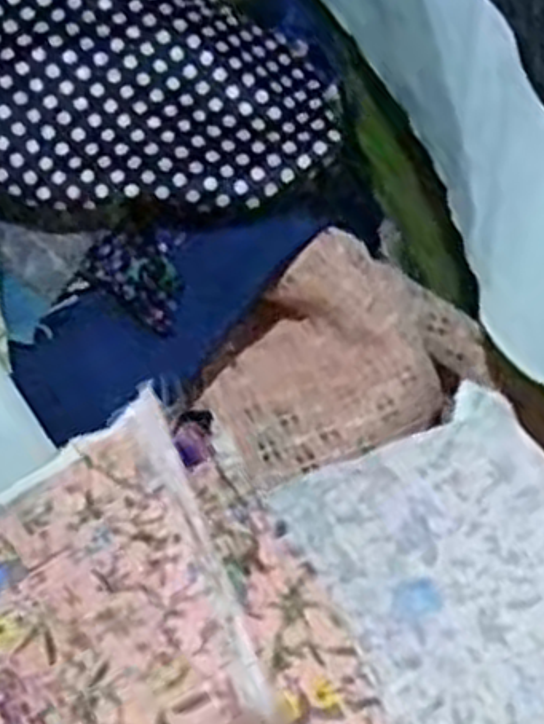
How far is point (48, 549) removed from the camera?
71.0cm

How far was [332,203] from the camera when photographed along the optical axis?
1.117 m

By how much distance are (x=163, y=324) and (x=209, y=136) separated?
15.7 cm

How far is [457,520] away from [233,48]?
0.446 m

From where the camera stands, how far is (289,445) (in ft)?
3.018

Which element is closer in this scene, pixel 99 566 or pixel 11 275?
pixel 99 566

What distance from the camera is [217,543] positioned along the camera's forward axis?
2.255 feet

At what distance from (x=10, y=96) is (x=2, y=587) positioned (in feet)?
1.322

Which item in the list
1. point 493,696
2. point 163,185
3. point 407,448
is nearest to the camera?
point 493,696

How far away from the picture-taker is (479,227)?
3.026 ft

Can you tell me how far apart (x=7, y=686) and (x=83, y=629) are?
52mm

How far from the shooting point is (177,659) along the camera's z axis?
640 mm

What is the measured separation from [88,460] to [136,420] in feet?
0.160

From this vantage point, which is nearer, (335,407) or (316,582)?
(316,582)

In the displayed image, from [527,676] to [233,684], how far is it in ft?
0.516

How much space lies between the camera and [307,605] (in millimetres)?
658

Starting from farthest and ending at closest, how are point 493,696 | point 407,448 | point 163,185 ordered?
point 163,185 > point 407,448 > point 493,696

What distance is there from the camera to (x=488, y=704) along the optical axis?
2.045ft

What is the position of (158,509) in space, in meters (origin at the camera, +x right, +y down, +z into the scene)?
(-0.069, 0.090, 0.703)

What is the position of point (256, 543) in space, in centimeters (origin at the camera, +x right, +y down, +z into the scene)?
(-1.0, 10.6, 68.4)

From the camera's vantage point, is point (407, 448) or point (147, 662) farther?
point (407, 448)

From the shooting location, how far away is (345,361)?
947 mm

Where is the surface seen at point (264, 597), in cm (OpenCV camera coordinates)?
(-0.5, 13.4, 66.4)
